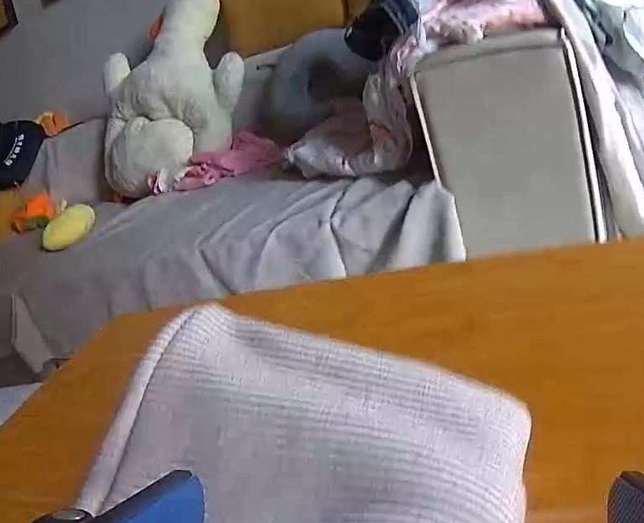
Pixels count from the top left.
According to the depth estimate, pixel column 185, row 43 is 1.66 metres from the camera.
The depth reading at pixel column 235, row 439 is 0.21 metres.
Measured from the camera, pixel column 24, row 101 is 2.28 metres away.
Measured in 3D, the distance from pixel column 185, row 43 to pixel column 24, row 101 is 1.04 metres.
